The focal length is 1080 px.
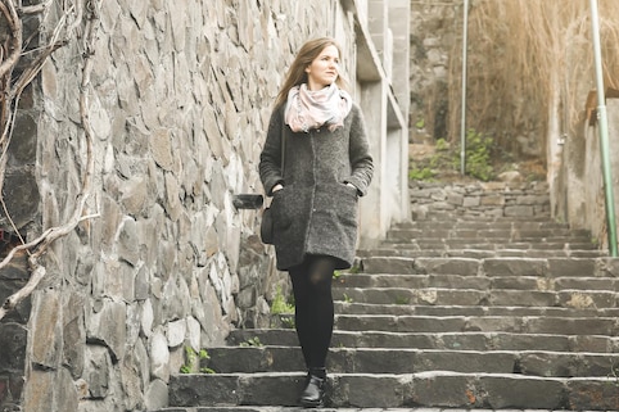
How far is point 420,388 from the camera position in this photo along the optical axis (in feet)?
15.2

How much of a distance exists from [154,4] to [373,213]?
7.30m

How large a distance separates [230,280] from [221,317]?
0.31m

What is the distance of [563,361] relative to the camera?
498 cm

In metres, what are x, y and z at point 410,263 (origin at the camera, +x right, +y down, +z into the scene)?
(0.78, 0.44, 8.35)

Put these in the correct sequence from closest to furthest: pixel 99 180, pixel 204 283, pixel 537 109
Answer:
pixel 99 180, pixel 204 283, pixel 537 109

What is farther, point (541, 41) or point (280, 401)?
point (541, 41)

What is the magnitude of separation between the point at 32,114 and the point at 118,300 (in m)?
0.97

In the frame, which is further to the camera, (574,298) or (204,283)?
(574,298)

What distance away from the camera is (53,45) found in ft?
12.1

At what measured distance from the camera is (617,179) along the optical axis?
32.1 feet

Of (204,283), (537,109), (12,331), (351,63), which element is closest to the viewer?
(12,331)

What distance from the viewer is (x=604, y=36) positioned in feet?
38.3

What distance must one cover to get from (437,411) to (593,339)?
165 centimetres

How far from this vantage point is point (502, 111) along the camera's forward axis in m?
21.1

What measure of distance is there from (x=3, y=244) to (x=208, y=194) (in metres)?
2.12

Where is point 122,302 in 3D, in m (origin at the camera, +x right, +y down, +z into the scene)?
(-0.75, 0.39, 4.36)

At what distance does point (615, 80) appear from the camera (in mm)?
11545

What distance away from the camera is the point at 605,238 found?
9844 mm

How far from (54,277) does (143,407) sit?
40.0 inches

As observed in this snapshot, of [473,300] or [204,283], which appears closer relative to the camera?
[204,283]

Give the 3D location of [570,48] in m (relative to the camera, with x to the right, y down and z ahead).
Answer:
(3.04, -1.84, 12.59)

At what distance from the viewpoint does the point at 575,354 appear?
16.4ft
